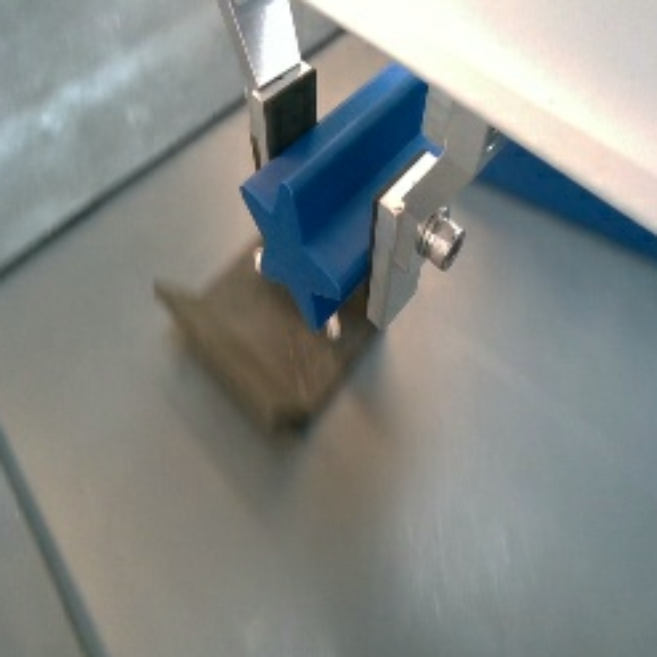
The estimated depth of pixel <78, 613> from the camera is 22 cm.
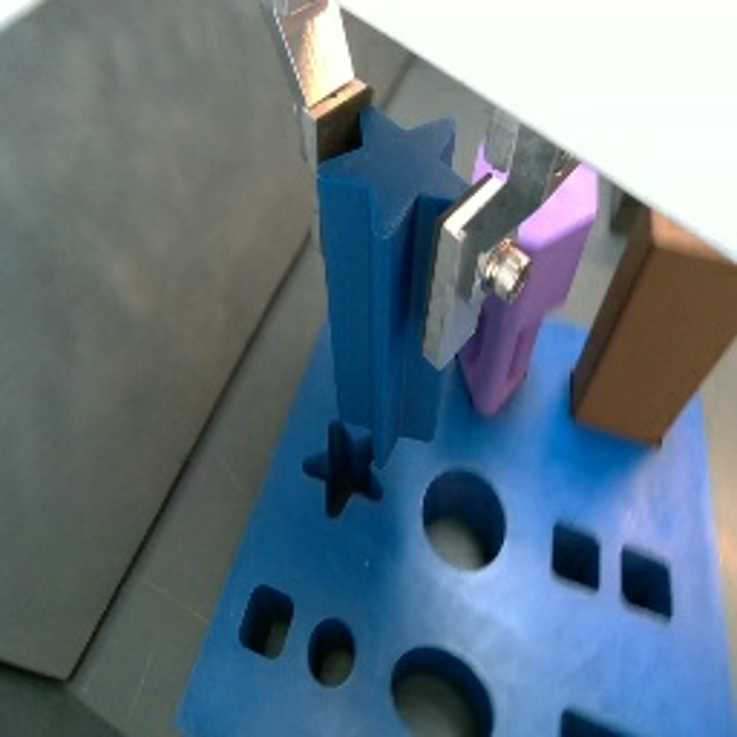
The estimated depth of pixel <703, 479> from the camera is 24 cm.
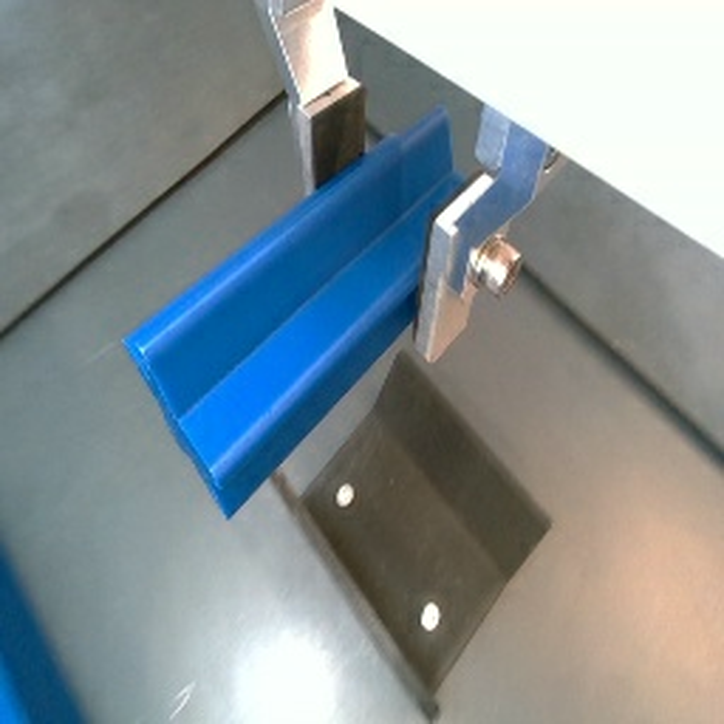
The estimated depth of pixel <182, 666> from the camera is 27 cm.
